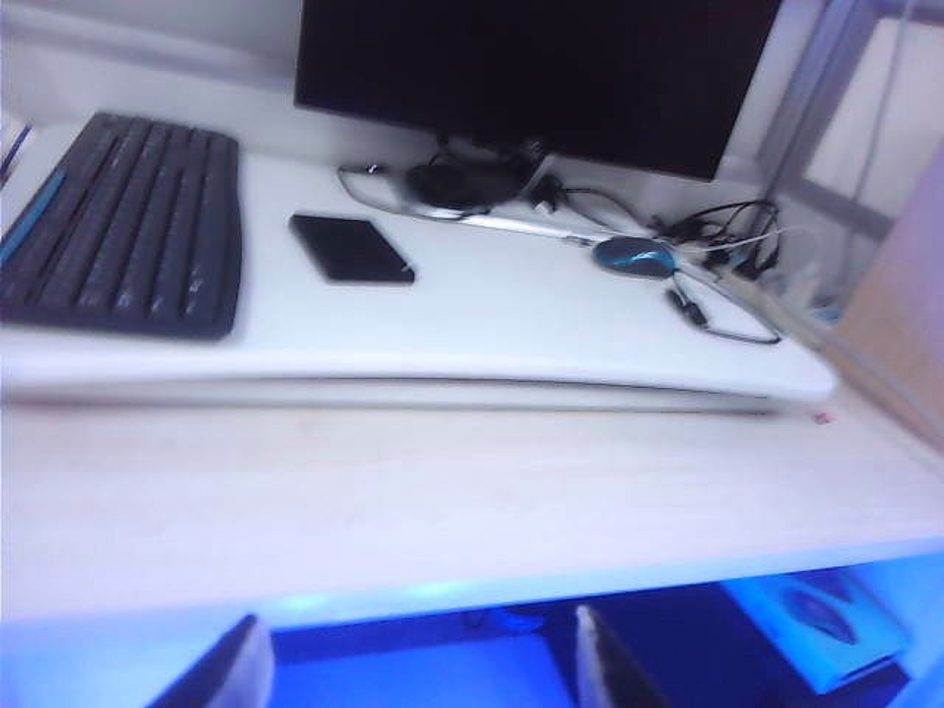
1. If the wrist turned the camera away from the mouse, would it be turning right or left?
left
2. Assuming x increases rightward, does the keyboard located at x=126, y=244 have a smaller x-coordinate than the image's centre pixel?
yes
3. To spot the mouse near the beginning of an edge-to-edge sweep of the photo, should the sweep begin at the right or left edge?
right
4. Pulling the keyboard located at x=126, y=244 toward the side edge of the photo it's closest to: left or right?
left
